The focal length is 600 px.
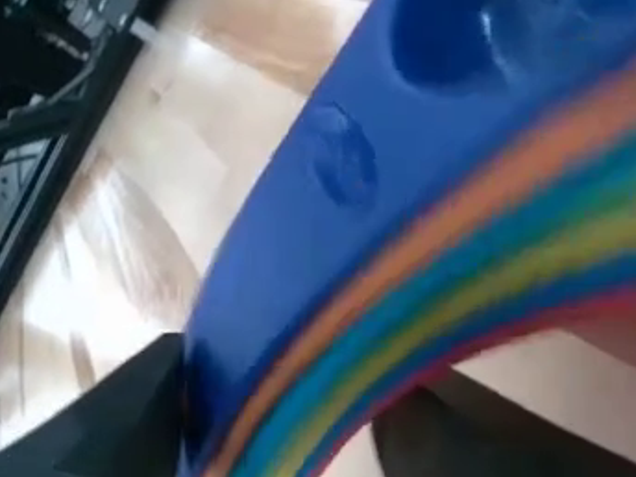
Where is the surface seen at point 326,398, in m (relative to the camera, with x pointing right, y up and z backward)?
(0.001, -0.022, -0.084)

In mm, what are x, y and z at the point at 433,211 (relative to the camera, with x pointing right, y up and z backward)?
(12, 3, -67)

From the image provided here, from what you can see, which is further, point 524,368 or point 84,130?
point 84,130

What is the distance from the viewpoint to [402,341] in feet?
0.25

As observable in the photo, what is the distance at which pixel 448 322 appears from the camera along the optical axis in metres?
0.07

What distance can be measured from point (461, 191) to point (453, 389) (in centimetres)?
3.1

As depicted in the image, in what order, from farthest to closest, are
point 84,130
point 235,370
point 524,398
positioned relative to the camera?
1. point 84,130
2. point 524,398
3. point 235,370

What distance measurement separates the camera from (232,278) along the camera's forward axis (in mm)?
91

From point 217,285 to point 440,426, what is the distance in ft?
0.13

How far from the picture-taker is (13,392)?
0.40m

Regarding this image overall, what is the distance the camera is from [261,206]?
8.7 centimetres

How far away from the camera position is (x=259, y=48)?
11.89 inches

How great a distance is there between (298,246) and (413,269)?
1.6cm

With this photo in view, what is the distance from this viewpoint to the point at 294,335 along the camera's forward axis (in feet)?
0.26

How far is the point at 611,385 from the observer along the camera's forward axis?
0.13m

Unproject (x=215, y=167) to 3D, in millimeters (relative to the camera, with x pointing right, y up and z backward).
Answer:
(-51, 35, -290)

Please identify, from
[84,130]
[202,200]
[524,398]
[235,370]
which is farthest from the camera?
[84,130]

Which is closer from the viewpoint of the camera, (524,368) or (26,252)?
(524,368)

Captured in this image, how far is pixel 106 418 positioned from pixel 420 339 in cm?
4.0

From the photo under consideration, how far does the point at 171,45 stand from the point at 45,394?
0.824 ft

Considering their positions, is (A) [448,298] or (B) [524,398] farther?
(B) [524,398]

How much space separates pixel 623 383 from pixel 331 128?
0.09 m

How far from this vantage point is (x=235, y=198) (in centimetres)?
26.2
